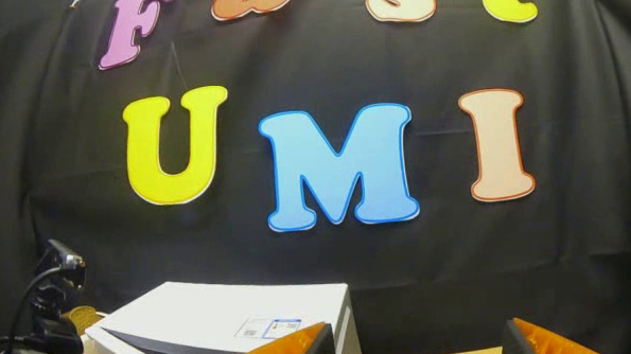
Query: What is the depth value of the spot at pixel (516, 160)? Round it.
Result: approximately 66 centimetres
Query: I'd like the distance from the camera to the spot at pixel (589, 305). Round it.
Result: approximately 58 centimetres
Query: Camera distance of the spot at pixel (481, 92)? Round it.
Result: approximately 69 centimetres
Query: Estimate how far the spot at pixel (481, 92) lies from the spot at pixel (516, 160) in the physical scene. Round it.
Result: approximately 20 centimetres
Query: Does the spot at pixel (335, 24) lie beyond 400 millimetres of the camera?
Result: yes
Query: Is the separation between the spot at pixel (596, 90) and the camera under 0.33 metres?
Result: no
